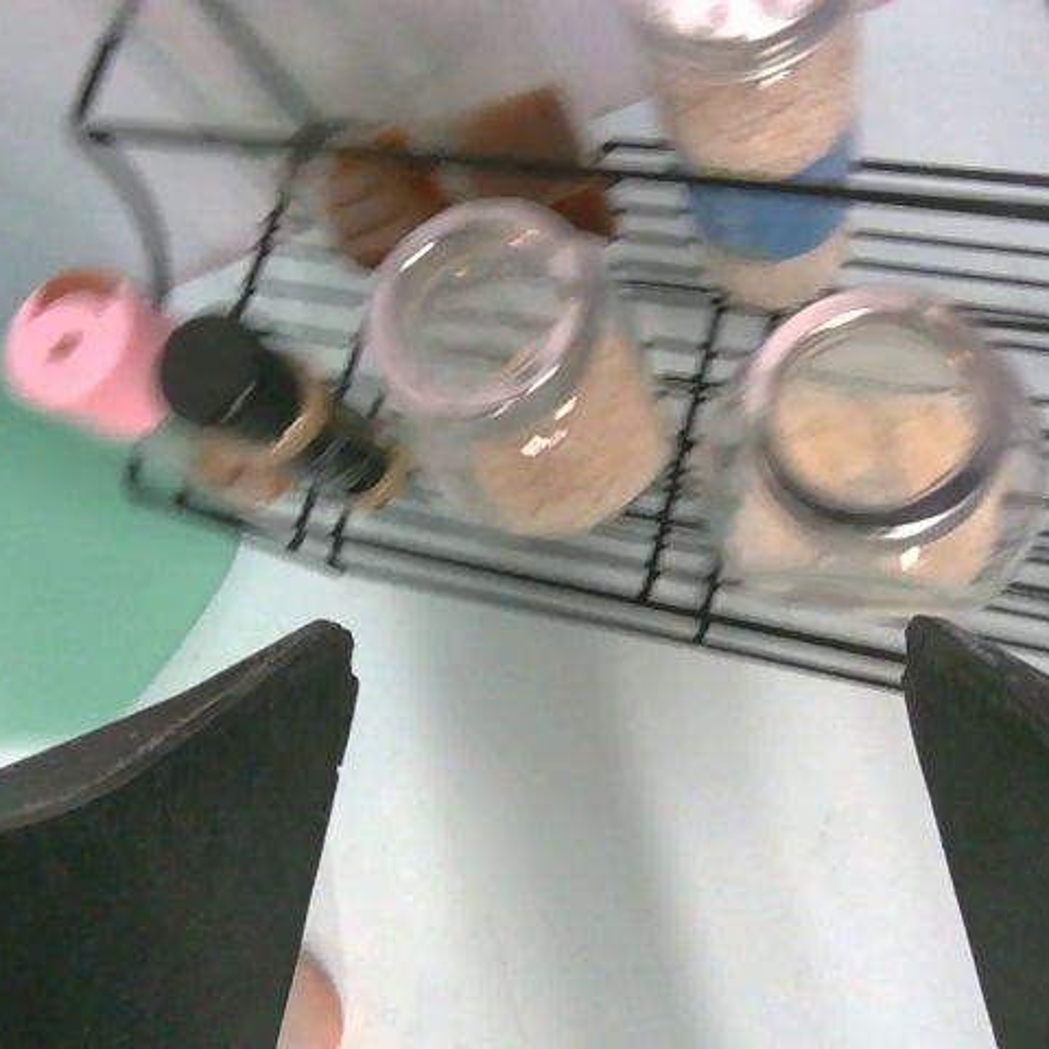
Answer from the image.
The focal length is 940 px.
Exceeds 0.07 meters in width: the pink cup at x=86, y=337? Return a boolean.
false
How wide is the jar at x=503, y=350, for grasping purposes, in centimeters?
roughly 7.2 centimeters
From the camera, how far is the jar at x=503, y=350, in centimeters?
roughly 27.2 centimeters
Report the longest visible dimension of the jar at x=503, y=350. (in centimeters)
roughly 11.0 centimeters
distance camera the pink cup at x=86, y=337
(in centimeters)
roughly 29.5 centimeters
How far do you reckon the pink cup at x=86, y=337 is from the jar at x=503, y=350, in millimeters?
roughly 138 millimeters
